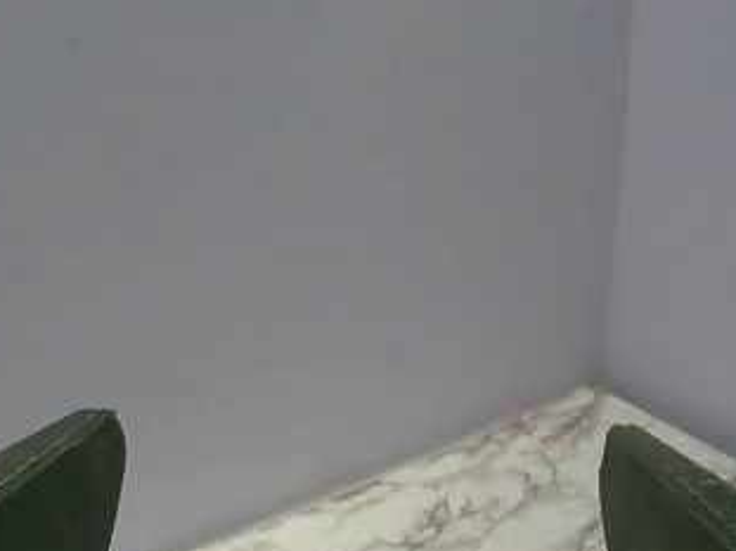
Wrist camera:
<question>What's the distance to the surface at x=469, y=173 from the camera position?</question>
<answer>98.0 centimeters.</answer>
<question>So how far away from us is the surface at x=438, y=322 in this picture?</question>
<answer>102.1 centimeters.</answer>
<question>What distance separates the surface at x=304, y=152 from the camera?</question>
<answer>85.7 centimeters.</answer>
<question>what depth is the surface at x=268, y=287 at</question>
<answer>88.0 centimeters.</answer>
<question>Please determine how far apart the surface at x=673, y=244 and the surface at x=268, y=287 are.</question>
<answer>49.6 centimeters.</answer>
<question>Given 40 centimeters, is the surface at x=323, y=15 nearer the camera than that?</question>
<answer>No.</answer>
